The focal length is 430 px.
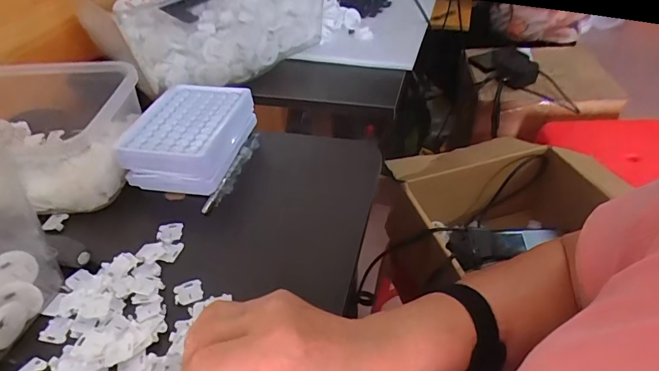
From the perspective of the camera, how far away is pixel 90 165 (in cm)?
40.6

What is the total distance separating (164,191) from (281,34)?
29.7 centimetres

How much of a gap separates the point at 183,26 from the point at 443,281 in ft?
1.58

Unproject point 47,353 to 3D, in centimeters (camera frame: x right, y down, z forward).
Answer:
(-20.6, 12.3, 31.2)

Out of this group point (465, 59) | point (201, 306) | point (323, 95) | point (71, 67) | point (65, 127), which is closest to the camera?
point (201, 306)

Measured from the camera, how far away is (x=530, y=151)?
748 millimetres

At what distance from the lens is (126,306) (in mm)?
339

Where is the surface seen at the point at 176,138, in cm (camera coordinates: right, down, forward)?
(-15.2, -4.7, 42.4)

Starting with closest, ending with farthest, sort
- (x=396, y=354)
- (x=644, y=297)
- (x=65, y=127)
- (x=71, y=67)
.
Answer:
(x=644, y=297) < (x=396, y=354) < (x=71, y=67) < (x=65, y=127)

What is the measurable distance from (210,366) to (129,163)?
25.7 cm

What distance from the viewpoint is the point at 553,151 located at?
29.76 inches

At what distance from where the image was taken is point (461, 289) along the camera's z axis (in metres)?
0.34

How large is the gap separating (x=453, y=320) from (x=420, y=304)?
2.7 cm

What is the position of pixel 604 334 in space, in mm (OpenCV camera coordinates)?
(143, 77, 222)

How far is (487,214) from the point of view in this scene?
805 mm

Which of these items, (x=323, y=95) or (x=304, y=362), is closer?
(x=304, y=362)

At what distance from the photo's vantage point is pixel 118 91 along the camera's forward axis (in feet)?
1.57

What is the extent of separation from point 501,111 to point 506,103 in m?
0.03

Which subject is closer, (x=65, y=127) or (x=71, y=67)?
(x=71, y=67)

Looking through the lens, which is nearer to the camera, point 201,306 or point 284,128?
point 201,306

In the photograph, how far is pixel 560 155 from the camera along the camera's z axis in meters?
0.77

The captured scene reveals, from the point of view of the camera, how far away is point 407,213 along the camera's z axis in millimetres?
683

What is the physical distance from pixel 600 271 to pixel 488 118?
3.176 feet
